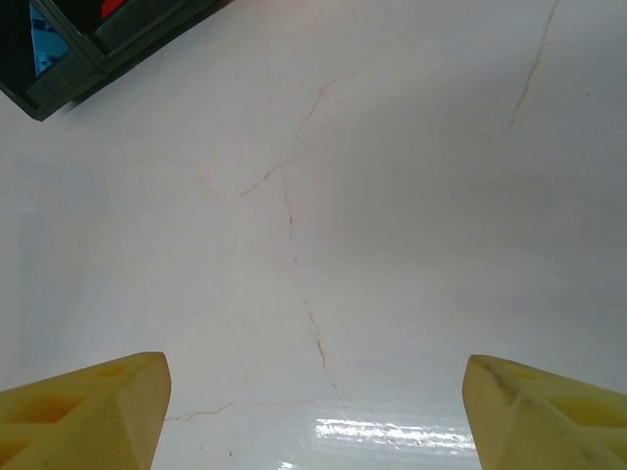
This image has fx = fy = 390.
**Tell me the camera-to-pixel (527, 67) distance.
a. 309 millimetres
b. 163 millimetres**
b.

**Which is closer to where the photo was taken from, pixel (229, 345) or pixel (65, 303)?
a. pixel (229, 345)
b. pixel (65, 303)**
a.

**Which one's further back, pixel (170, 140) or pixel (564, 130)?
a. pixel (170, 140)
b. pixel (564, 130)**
a.

